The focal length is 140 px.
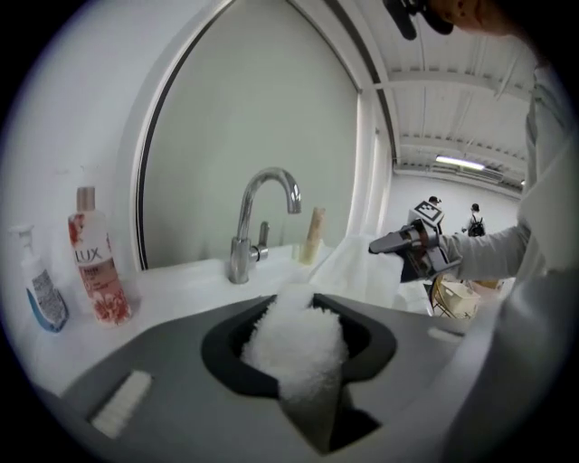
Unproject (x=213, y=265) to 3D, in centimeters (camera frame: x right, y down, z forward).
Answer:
(-19.6, 8.9, 31.1)

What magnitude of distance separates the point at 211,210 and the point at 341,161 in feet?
3.578

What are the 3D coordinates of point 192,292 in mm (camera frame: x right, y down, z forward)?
(-205, 128, 230)

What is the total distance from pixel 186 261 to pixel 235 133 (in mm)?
481

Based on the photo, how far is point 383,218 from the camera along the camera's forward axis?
2650 mm

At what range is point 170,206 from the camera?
32.0 centimetres

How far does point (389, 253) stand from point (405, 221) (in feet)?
14.614

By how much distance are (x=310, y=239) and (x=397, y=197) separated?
172.33 inches

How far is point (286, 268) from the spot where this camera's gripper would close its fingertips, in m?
0.354

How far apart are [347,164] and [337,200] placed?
392 millimetres

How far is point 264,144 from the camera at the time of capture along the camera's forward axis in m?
0.508

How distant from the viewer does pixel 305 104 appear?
0.603 m

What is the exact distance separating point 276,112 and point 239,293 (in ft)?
2.349

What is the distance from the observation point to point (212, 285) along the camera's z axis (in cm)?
26.9

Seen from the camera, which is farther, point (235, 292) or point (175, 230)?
point (175, 230)

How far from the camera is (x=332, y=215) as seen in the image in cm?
111.2

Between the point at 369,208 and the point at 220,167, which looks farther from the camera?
the point at 369,208

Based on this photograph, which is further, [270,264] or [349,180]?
[349,180]

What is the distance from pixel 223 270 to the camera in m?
0.316

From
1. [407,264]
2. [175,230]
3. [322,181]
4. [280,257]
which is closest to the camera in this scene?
[407,264]

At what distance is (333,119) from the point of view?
2.754 ft

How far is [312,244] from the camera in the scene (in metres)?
0.525

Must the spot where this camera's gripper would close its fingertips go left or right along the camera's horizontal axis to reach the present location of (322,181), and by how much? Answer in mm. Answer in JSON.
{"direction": "right", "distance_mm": 207}

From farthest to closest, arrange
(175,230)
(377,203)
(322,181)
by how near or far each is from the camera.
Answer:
(377,203) > (322,181) > (175,230)

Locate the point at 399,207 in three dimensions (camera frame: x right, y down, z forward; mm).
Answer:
(3237, -693, 3413)

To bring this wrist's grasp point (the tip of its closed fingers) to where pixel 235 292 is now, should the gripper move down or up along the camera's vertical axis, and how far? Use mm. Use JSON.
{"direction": "down", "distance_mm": 88}

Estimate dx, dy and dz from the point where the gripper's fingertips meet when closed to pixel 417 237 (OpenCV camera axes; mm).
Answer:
(222, -41, 84)
